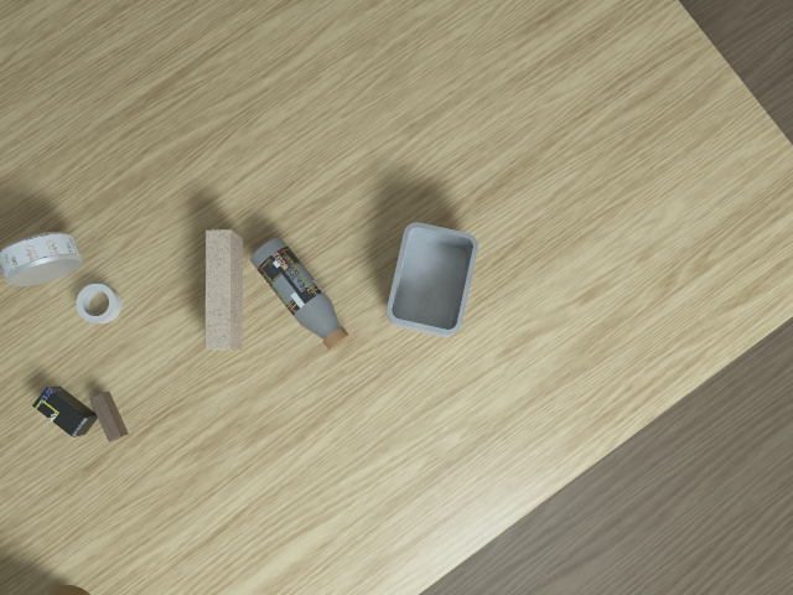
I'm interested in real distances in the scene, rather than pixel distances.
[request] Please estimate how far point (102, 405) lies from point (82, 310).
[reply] approx. 0.117 meters
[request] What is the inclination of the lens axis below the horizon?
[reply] approx. 85 degrees
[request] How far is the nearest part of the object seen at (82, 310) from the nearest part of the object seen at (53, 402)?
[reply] approx. 0.087 meters
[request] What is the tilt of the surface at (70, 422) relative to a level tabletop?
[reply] approx. 0 degrees
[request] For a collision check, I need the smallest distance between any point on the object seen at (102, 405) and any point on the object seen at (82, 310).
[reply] approx. 0.084 meters
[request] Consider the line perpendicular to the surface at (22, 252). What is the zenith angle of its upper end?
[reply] approx. 4 degrees
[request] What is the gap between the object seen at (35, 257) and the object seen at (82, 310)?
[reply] approx. 0.027 meters
